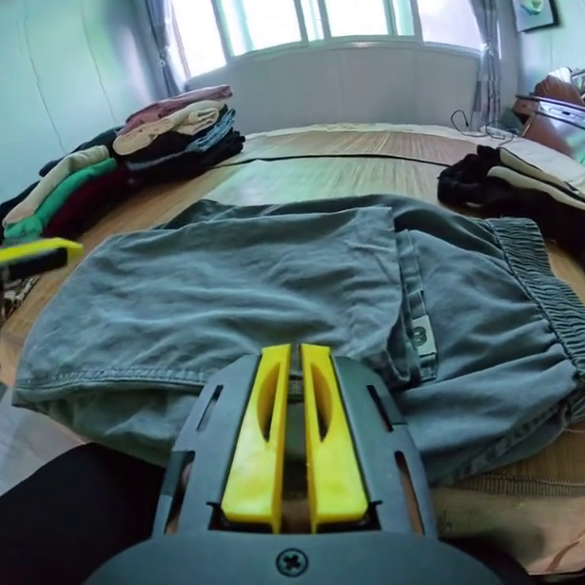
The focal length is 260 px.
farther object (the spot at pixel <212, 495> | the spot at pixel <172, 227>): The spot at pixel <172, 227>
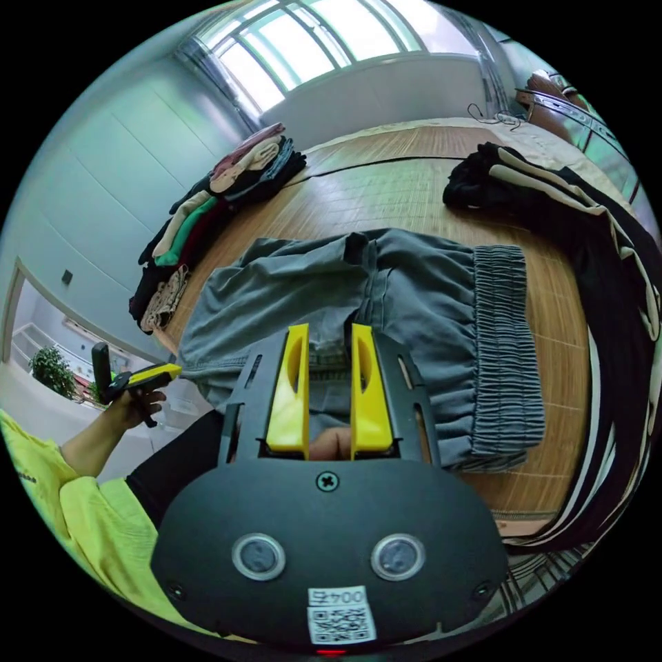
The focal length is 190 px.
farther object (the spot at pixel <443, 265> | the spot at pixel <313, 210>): The spot at pixel <313, 210>
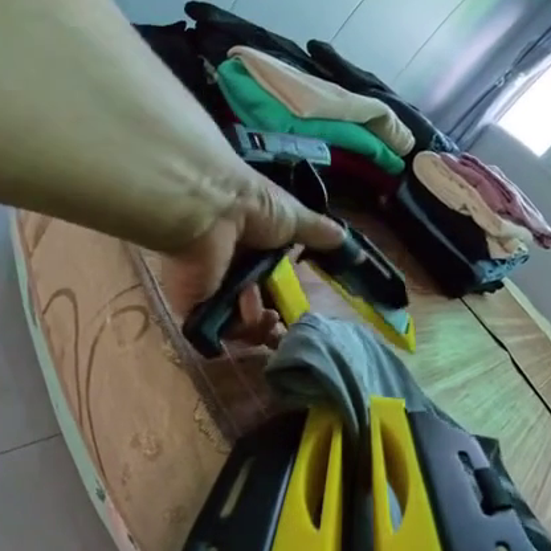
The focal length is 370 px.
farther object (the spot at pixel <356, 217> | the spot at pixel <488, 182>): The spot at pixel <356, 217>
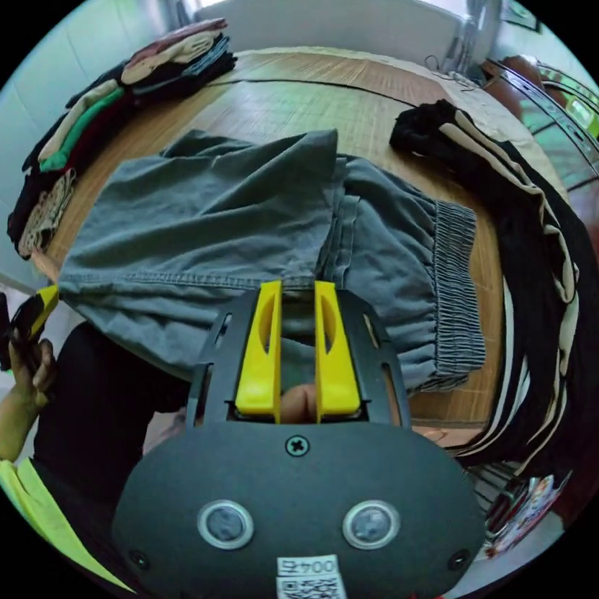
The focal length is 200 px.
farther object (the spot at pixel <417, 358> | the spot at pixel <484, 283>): The spot at pixel <484, 283>
